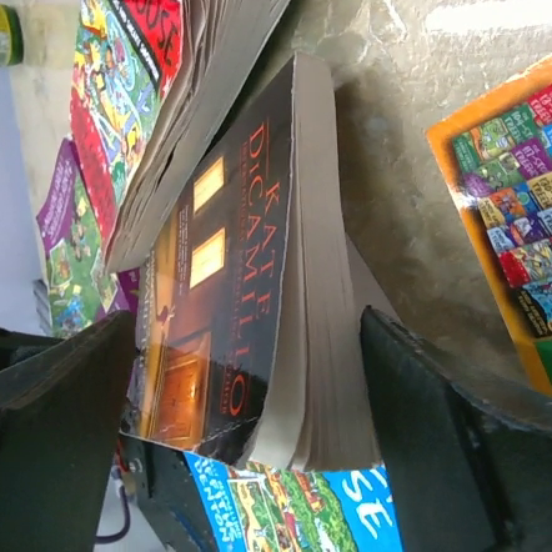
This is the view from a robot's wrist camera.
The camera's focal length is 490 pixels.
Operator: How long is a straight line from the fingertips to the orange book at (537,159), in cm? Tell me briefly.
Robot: The fingertips are 8.7 cm from the orange book at (537,159).
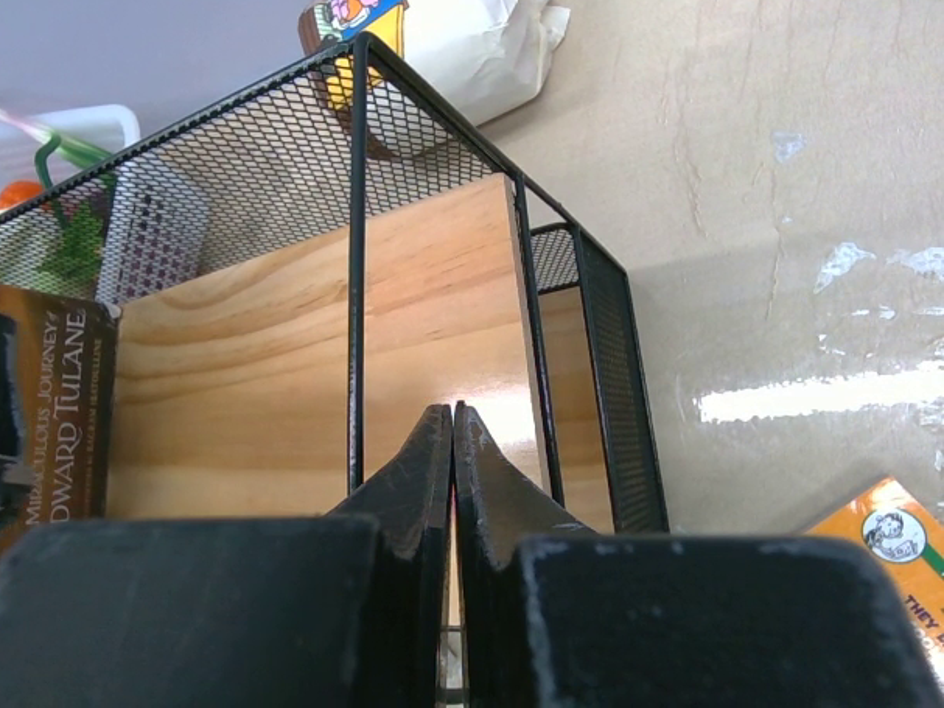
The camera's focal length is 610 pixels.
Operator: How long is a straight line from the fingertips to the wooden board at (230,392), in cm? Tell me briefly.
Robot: The fingertips are 15.2 cm from the wooden board at (230,392).
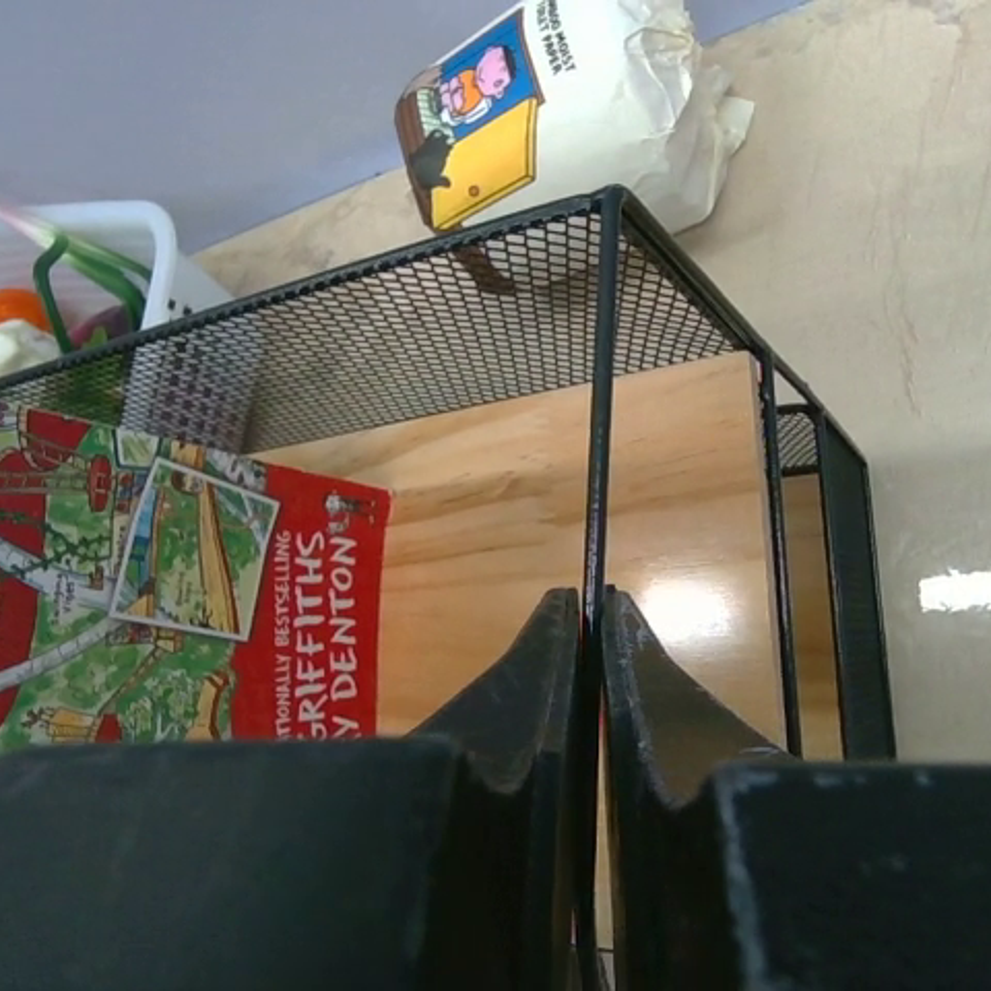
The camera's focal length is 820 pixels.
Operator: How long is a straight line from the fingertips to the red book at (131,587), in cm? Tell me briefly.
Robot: The fingertips are 11.1 cm from the red book at (131,587).
